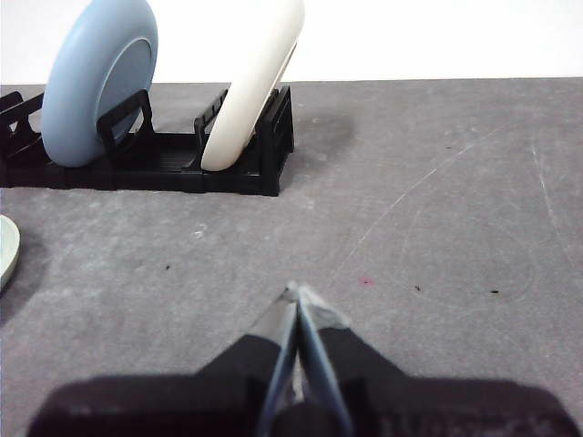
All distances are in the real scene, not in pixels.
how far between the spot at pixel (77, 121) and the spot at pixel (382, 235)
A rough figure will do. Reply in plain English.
From the spot at pixel (77, 121) to the spot at pixel (382, 235) it is 0.30 m.
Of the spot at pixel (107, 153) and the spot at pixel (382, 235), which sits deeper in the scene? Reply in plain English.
In terms of distance to the camera, between the spot at pixel (107, 153) and the spot at pixel (382, 235) the larger belongs to the spot at pixel (107, 153).
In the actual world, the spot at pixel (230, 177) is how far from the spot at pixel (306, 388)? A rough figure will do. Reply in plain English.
The real-world distance between the spot at pixel (230, 177) and the spot at pixel (306, 388) is approximately 0.33 m.
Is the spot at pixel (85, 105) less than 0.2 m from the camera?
No
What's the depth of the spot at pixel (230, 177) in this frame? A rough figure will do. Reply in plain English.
The range from the camera to the spot at pixel (230, 177) is 0.42 m.
